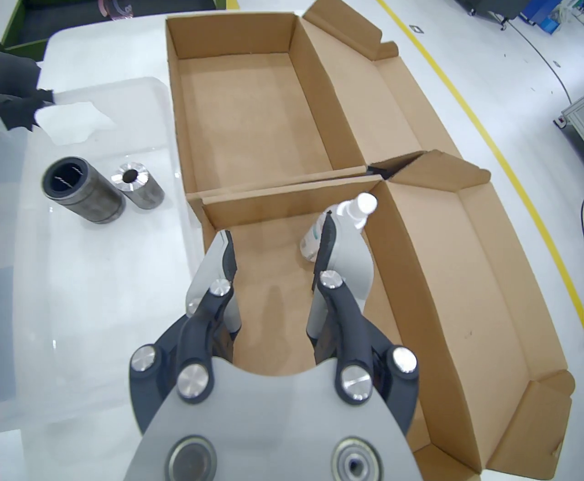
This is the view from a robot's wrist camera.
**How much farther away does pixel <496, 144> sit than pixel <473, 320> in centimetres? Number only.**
113.2

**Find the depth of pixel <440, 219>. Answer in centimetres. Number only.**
29.0

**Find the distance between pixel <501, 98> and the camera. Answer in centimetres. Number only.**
161.8

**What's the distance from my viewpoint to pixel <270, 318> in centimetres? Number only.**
25.8

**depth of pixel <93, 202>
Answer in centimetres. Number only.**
23.1

